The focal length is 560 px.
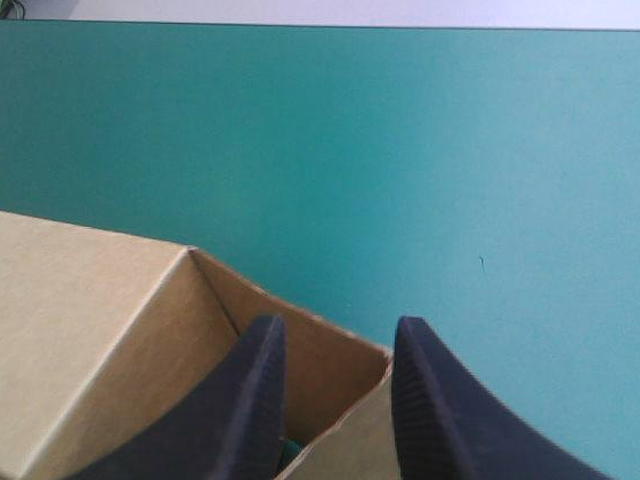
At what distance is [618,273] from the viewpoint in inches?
14.15

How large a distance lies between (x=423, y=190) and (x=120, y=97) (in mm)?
326

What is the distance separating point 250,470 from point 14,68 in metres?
0.669

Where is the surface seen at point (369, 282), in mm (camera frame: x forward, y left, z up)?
(404, -35, -30)

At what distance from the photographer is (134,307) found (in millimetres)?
222

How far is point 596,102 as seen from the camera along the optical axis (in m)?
0.419

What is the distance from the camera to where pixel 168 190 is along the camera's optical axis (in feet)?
1.611

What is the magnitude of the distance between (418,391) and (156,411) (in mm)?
186

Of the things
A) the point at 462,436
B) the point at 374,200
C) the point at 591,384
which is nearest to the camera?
the point at 462,436

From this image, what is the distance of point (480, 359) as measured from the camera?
0.359 metres

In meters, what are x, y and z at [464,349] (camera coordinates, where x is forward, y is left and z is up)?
(0.365, -0.093, -0.070)

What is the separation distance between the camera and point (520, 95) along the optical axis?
43.9cm

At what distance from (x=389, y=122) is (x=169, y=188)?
198mm

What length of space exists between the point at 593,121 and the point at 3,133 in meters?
0.551

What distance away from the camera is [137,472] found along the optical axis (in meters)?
0.067

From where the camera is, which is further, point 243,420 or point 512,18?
point 512,18

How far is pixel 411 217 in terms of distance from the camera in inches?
16.42

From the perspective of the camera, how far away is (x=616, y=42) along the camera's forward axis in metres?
0.438

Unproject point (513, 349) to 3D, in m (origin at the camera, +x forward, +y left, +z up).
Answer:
(0.357, -0.121, -0.068)

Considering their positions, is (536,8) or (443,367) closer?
(443,367)

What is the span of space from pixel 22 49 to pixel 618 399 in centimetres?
66.9

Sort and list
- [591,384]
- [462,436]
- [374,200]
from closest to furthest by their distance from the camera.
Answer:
[462,436]
[591,384]
[374,200]
